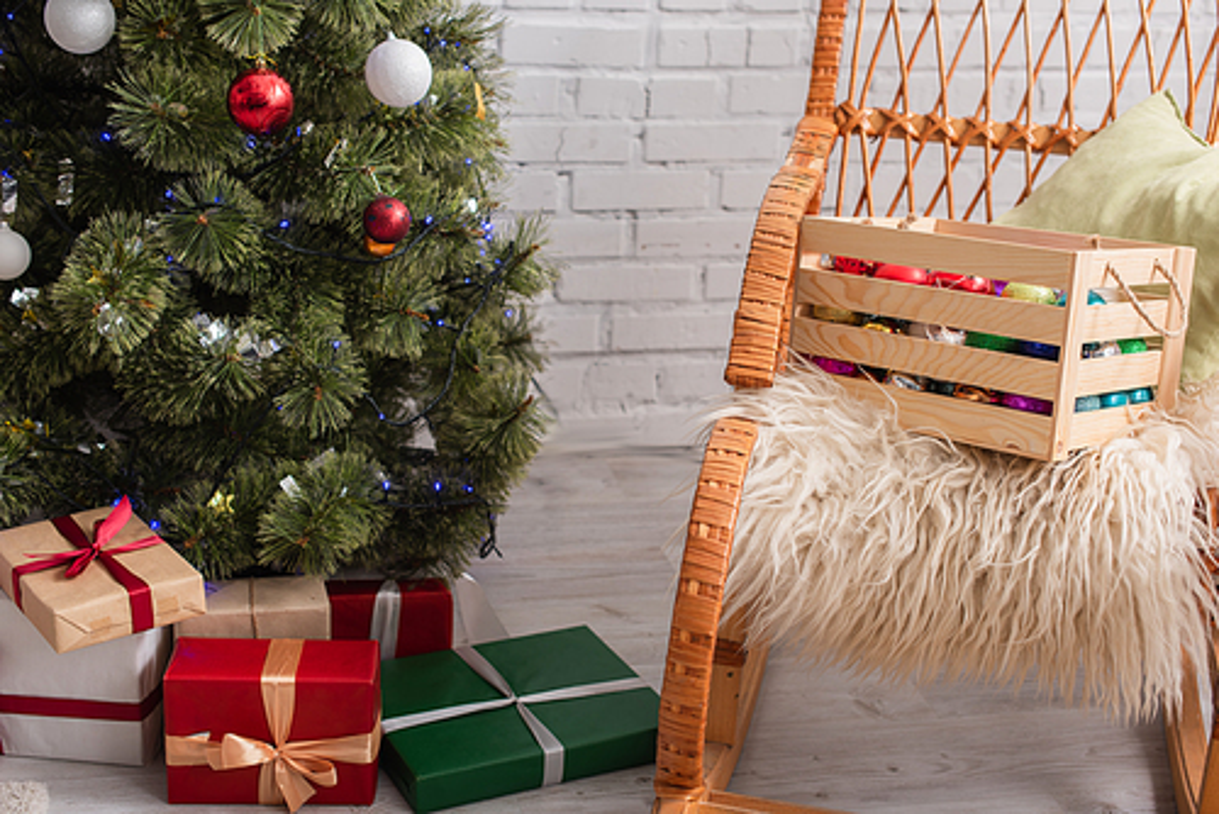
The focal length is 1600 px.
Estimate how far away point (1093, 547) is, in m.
1.537
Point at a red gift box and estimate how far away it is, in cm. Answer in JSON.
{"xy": [393, 612], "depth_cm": 189.8}
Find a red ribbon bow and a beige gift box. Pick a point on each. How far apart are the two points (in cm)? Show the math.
Red ribbon bow: at (96, 554), depth ≈ 170.5 cm
Beige gift box: at (262, 610), depth ≈ 180.8 cm
Offset in the image plane ≈ 17.1 cm
Depth offset = 180.8 − 170.5 = 10.3 cm
Straight-line distance = √(offset in the image plane² + depth offset²) = √(17.1² + 10.3²) = 20.0 cm
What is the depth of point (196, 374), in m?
1.760
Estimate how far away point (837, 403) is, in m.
1.696
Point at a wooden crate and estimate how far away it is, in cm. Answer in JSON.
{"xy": [1000, 320], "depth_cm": 161.8}
